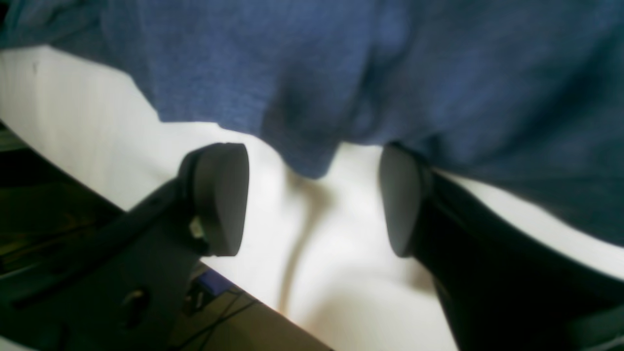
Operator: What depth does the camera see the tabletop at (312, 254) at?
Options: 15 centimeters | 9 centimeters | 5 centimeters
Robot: 15 centimeters
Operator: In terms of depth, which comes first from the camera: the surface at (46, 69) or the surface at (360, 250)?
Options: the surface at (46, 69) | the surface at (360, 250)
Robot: the surface at (360, 250)
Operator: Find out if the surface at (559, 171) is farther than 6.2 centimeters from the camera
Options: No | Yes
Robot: Yes
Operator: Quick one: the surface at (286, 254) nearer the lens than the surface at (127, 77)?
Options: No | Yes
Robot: Yes
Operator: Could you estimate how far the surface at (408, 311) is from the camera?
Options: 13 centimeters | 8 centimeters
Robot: 13 centimeters
